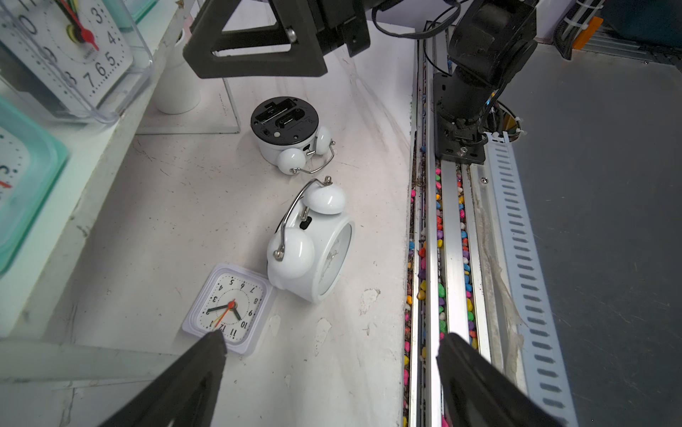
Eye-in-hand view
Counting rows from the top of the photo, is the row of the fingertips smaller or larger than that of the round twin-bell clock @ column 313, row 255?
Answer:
Larger.
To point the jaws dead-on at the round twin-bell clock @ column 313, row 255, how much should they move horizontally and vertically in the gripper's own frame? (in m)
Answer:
Left: 0.017 metres, down: 0.021 metres.
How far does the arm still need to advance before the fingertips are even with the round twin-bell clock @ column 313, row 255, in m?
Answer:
0.084 metres.
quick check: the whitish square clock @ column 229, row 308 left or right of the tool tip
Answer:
Left.
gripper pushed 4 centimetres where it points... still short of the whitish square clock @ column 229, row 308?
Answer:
Yep.
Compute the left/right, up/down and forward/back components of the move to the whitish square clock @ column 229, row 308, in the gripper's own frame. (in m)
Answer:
Left: 0.096 metres, down: 0.084 metres, forward: 0.094 metres.
